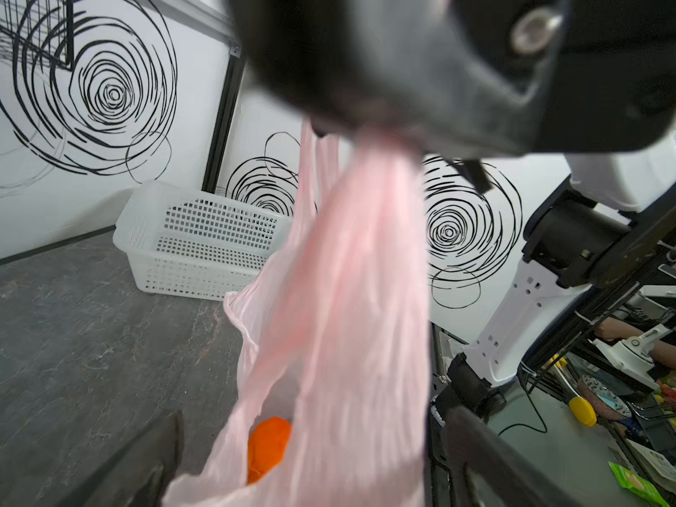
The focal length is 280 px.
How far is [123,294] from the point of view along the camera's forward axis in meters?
0.44

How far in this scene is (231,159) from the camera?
82.0 centimetres

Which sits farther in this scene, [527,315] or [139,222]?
[139,222]

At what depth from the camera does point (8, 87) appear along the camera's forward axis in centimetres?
35.0

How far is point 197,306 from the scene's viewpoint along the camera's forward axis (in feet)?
1.63

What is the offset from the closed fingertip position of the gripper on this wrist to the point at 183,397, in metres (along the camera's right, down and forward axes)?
(-0.201, 0.131, 0.270)

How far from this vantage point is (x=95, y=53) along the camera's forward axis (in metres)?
0.43

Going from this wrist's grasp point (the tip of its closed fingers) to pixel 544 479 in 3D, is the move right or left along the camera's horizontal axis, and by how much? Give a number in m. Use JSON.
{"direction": "right", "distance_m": 0.055}

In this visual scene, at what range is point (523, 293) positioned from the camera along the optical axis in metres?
0.41

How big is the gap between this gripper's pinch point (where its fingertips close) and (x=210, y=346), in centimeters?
41.3

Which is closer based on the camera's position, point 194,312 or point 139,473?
point 139,473

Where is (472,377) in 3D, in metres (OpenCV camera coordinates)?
(0.217, 0.189, 0.483)

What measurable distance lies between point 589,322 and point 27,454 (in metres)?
0.99

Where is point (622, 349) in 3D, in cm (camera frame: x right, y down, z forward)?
(102.8, 32.6, 113.0)

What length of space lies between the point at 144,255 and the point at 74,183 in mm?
247

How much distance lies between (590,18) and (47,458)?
0.47 meters

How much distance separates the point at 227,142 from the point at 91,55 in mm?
389

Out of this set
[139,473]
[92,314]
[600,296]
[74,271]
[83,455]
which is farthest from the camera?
[600,296]

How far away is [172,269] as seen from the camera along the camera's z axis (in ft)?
1.44

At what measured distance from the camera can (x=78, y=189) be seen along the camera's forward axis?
0.49 m

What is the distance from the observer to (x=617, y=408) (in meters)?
0.80

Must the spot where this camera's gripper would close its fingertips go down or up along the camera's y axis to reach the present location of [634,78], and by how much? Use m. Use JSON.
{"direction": "up", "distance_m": 0.087}

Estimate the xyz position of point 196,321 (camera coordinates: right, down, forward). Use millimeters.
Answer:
(-247, 111, 470)

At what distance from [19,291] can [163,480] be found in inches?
19.67

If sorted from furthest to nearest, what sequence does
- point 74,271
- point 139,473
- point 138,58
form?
point 138,58
point 74,271
point 139,473

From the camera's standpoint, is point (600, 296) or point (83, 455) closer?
point (83, 455)

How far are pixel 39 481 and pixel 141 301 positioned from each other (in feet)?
0.81
